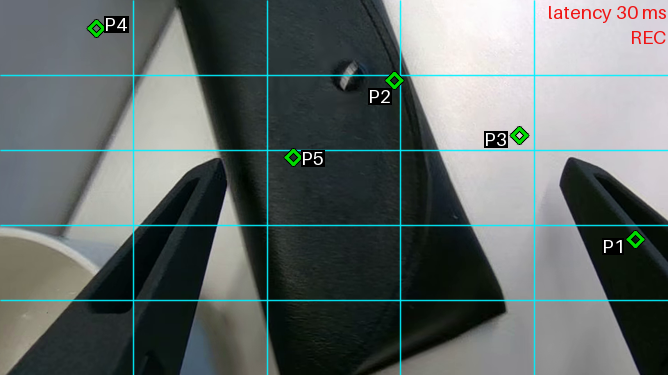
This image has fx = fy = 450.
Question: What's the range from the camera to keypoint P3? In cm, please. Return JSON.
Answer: {"answer_cm": 15.5}

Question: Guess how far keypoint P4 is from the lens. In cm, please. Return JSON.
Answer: {"answer_cm": 17.2}

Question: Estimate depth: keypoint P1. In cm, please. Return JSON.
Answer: {"answer_cm": 8.4}

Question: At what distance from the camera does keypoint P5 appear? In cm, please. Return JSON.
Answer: {"answer_cm": 14.1}

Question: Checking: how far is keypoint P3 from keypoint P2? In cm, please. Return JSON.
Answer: {"answer_cm": 5.3}

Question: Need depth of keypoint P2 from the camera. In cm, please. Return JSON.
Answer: {"answer_cm": 13.6}

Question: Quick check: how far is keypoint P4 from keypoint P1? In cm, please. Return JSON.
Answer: {"answer_cm": 18.5}

